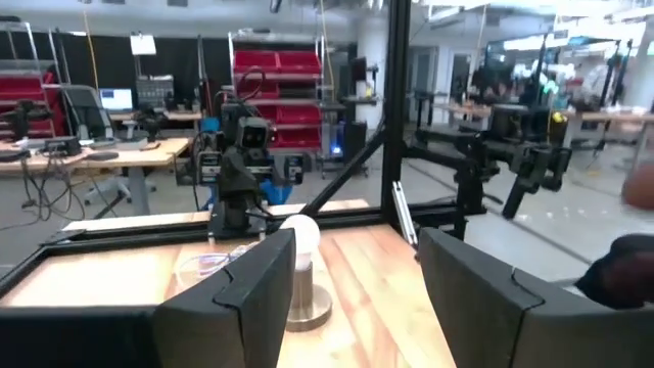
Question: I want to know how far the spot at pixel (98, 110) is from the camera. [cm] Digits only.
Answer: 299.7

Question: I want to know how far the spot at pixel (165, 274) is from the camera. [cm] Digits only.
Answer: 59.9

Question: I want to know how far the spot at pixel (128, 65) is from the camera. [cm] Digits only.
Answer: 413.1

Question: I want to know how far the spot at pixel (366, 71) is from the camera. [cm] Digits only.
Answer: 451.4

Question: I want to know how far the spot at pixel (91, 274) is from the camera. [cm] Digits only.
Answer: 59.5

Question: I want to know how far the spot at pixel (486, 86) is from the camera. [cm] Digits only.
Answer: 493.6

